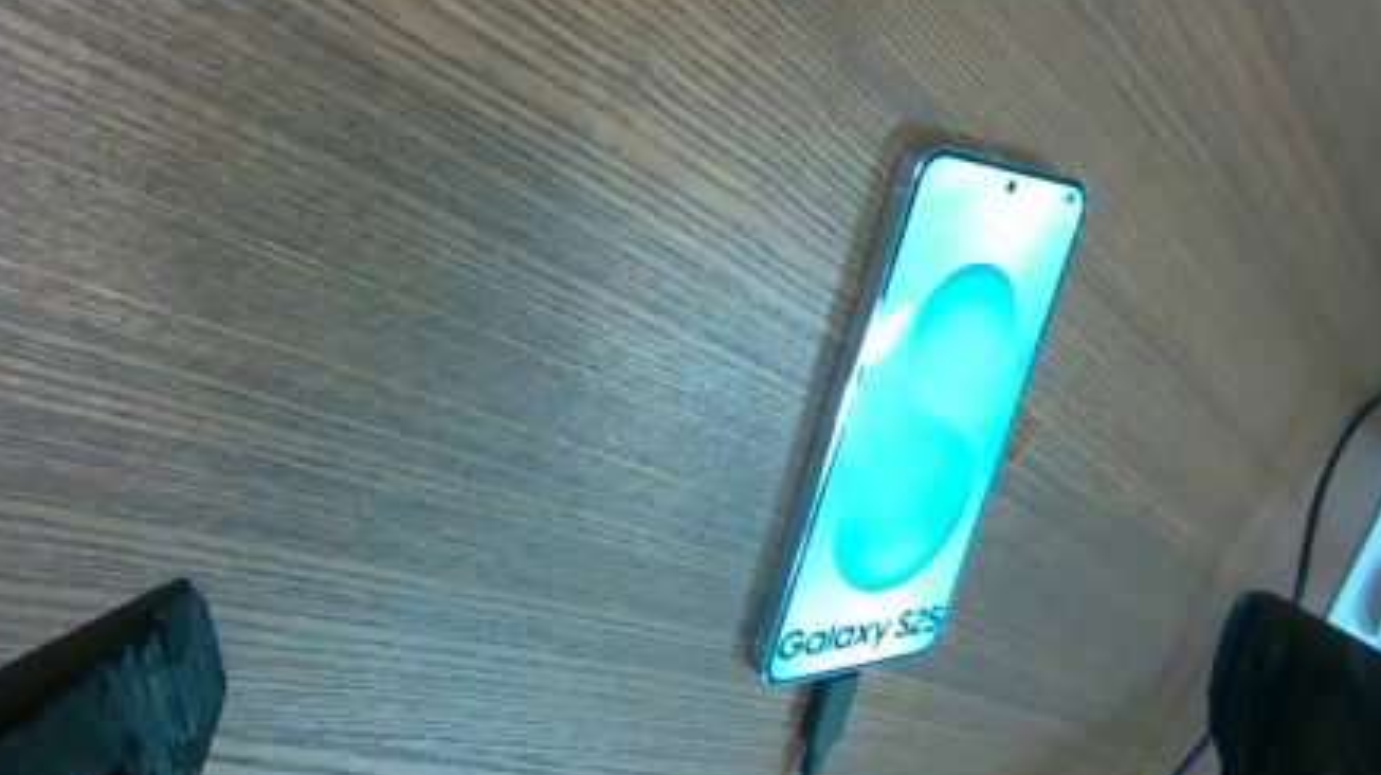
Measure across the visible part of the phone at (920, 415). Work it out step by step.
Real size ~ 14.5 cm
Edges: (841, 671), (1000, 162)
Size in pixels = sqrt((1000 - 841)**2 + (671 - 162)**2) = 533 px
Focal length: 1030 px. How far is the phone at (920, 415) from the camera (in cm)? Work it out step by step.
Distance = focal length * real size / size in pixels = 1030 * 14.5 / 533 = 28.0 cm
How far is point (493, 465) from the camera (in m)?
0.202
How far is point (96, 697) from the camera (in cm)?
7.6
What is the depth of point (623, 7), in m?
0.187
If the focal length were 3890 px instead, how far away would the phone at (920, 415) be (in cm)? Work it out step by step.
Distance = focal length * real size / size in pixels = 3890 * 14.5 / 533 = 105.8 cm
